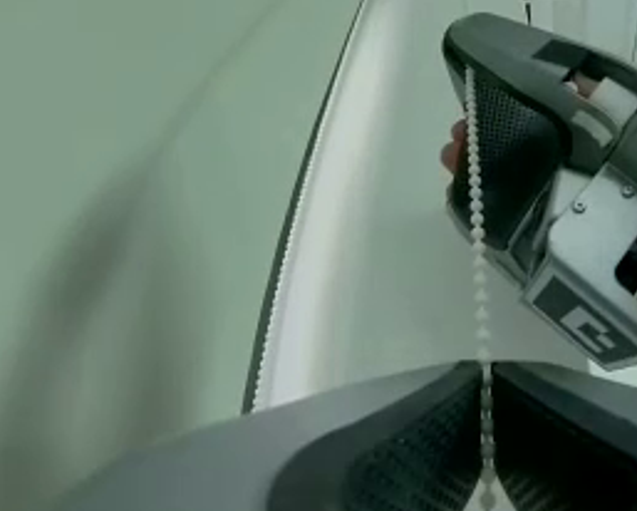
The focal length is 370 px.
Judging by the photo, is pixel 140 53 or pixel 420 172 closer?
pixel 140 53

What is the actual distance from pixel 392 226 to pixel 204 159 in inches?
5.85

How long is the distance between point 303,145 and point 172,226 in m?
0.17

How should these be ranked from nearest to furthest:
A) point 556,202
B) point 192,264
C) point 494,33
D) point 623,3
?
point 556,202, point 494,33, point 192,264, point 623,3

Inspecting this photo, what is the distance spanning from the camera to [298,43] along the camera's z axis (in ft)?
1.19

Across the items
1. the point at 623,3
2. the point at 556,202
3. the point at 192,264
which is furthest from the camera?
the point at 623,3

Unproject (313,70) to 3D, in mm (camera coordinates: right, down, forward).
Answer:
(-15, -197, 389)

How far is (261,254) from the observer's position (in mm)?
327

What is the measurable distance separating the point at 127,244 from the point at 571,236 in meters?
0.23

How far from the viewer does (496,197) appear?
0.16 meters

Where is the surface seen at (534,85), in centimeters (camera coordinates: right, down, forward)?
(8.7, -7.1, 12.7)

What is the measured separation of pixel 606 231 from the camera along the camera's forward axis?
99 mm

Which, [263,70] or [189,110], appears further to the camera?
[263,70]

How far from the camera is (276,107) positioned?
13.40 inches

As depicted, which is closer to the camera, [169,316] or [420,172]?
[169,316]

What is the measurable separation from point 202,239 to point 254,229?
0.05m

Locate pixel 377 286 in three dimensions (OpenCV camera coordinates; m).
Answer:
(0.043, 0.024, 0.283)

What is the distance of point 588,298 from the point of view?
100 millimetres

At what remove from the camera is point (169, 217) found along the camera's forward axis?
253 millimetres

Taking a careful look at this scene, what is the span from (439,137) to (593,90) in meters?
0.20

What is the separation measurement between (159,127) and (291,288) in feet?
0.51

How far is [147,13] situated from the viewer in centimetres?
21.8

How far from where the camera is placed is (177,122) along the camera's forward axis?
0.825ft
